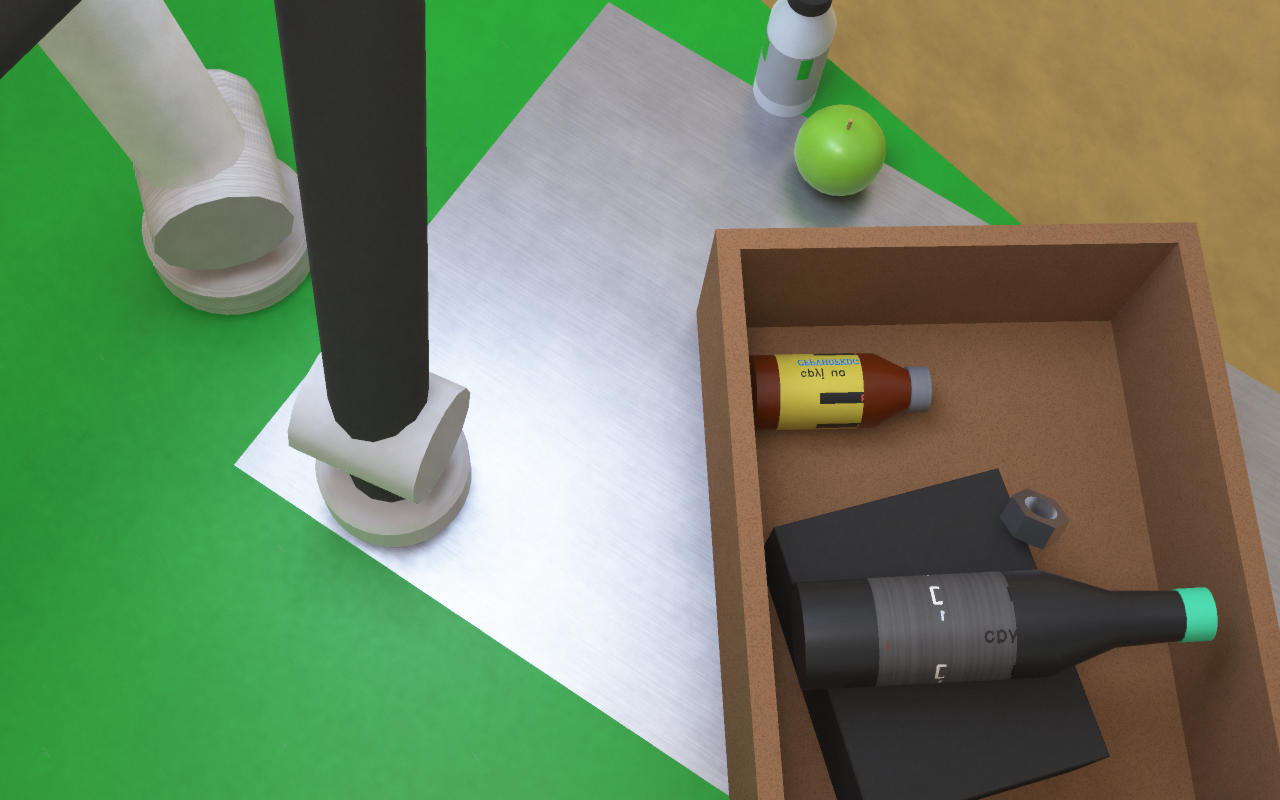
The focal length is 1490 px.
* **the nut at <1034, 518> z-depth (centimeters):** 87.1
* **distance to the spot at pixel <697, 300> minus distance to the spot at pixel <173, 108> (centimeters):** 21.2
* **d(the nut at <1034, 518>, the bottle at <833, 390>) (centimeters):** 15.0
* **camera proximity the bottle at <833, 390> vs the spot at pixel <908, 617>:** spot at pixel <908, 617>
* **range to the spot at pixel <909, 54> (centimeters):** 156.1
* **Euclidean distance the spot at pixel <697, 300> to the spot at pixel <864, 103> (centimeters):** 20.3
